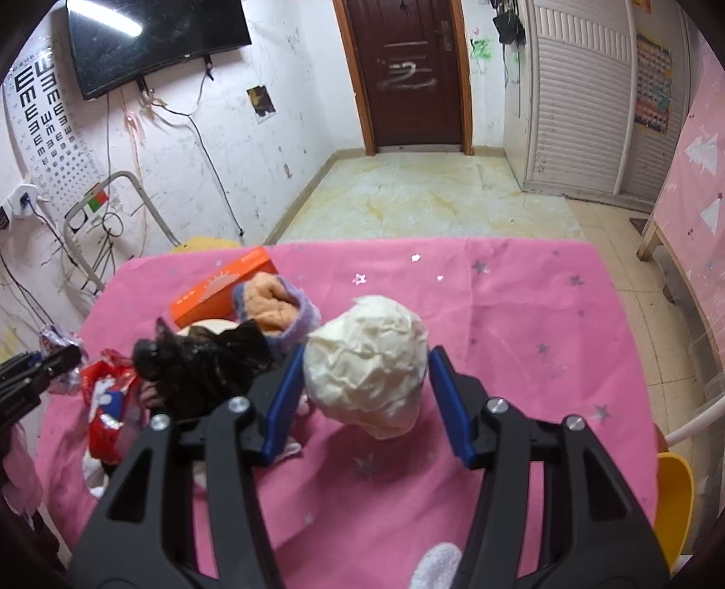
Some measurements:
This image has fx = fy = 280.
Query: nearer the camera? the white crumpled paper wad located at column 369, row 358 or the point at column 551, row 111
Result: the white crumpled paper wad located at column 369, row 358
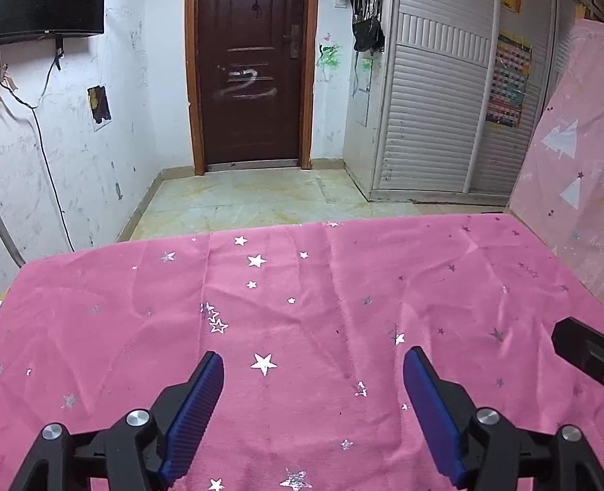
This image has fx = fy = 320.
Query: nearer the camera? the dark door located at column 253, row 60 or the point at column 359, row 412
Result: the point at column 359, row 412
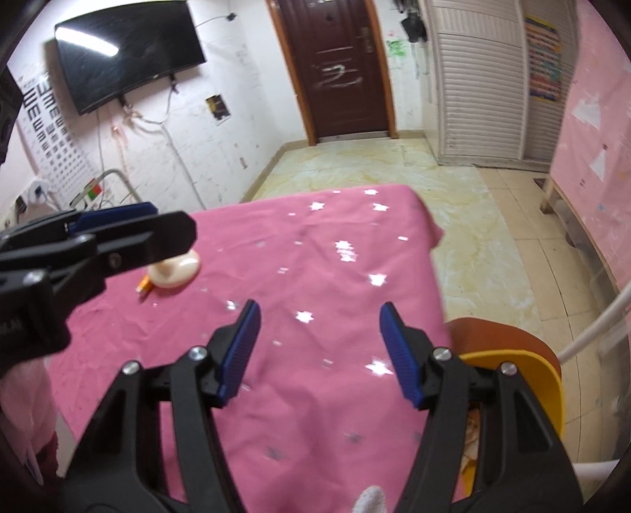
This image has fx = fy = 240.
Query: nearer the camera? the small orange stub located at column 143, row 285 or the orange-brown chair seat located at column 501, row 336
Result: the small orange stub
